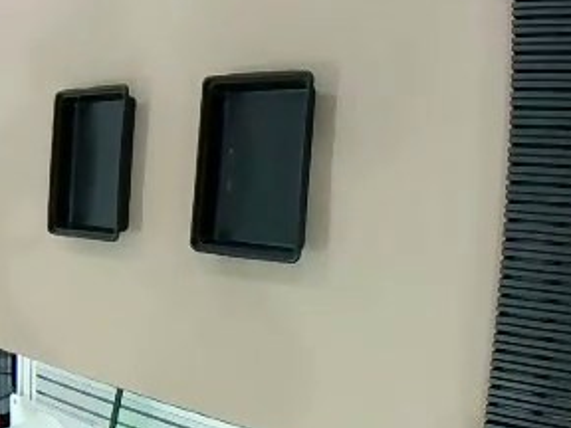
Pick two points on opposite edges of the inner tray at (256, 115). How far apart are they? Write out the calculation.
Actual size ~ 19.2 cm
Opposite edges: (246, 259), (261, 73)
Size in pixels = sqrt((261 - 246)**2 + (259 - 73)**2) = 187 px
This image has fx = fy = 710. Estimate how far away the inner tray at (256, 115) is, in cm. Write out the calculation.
Distance from the camera = focal length * actual size / size in pixels = 710 * 19.2 / 187 = 72.9 cm
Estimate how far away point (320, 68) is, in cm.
69.5
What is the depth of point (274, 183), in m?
0.734
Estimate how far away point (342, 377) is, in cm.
69.8
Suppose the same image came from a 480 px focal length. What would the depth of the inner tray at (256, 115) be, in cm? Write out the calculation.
Distance from the camera = focal length * actual size / size in pixels = 480 * 19.2 / 187 = 49.3 cm
